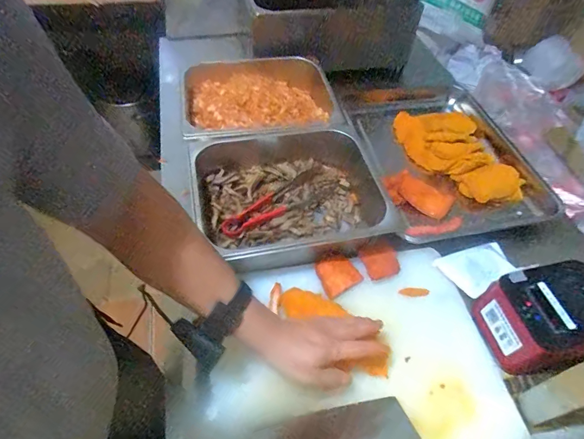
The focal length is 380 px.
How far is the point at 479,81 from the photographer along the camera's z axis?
181.6cm

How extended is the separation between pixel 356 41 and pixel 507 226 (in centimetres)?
64.2

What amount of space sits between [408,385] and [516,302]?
7.51 inches

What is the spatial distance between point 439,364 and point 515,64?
5.277ft

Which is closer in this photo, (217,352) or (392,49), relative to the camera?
(217,352)

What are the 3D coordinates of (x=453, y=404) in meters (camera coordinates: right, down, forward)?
(0.222, 0.254, 0.516)

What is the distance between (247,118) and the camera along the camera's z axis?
2.655 ft

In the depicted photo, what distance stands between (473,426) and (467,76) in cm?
174.7

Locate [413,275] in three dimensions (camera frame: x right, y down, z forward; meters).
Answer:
(0.205, 0.095, 0.637)

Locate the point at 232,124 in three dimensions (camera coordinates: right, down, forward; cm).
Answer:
(-12.3, -19.7, 78.1)

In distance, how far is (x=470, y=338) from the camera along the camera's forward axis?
0.572m

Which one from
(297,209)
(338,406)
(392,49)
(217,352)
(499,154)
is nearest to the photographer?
(217,352)

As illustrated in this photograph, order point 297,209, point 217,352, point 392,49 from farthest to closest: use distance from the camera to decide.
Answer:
point 392,49 > point 297,209 > point 217,352

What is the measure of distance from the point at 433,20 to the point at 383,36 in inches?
41.82

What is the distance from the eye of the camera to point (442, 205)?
2.421 ft

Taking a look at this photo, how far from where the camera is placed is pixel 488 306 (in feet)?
1.837

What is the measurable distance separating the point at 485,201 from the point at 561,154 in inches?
37.35

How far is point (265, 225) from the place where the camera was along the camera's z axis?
669 millimetres

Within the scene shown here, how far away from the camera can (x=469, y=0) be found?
1.652 meters

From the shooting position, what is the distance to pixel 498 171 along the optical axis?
0.794m

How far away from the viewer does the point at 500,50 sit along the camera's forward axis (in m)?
1.701

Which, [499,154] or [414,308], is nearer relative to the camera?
[414,308]
